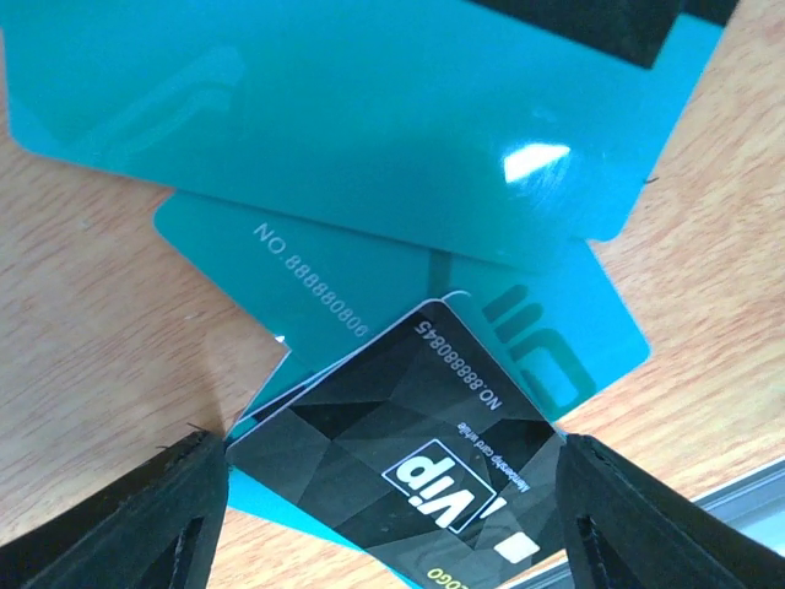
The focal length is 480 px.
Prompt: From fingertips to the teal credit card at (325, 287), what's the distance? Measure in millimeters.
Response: 38 mm

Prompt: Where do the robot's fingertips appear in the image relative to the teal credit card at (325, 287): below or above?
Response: below

